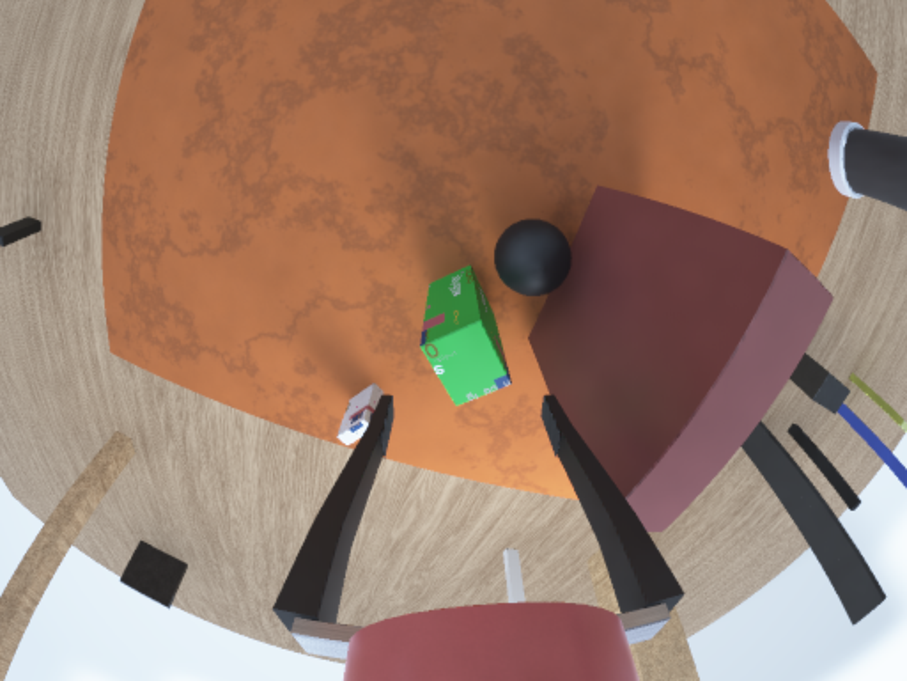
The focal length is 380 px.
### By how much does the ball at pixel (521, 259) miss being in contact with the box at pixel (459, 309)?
1.7 centimeters

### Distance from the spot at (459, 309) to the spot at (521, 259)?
5.5 centimeters

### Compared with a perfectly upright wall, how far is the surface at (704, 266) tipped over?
0 degrees

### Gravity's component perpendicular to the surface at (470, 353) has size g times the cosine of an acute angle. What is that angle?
0 degrees

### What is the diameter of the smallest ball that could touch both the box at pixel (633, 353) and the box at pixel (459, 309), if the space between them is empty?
3.8 centimeters

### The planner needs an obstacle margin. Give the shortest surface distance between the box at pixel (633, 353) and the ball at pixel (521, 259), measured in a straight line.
0.6 centimeters

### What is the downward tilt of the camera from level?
62 degrees

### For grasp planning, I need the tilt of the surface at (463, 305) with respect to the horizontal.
90 degrees

